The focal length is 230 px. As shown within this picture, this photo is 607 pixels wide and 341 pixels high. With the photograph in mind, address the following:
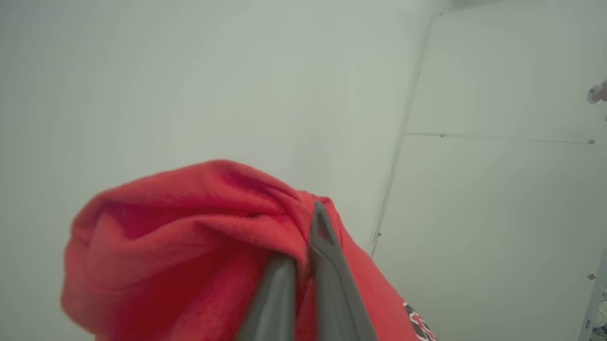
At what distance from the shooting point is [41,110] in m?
0.357

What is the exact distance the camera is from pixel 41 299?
15.94 inches

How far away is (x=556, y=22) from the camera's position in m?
0.684

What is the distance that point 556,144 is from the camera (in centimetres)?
68.2
